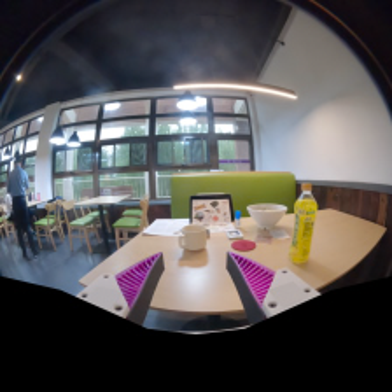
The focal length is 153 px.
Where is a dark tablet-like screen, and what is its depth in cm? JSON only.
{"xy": [210, 209], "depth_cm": 87.7}
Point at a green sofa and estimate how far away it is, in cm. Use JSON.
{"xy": [233, 189], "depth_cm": 141.6}
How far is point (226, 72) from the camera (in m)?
1.830
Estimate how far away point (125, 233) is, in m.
2.046
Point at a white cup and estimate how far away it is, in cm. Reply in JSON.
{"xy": [195, 237], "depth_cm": 48.0}
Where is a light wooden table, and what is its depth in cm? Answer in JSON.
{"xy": [196, 280], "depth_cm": 32.7}
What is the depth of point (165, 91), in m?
2.417
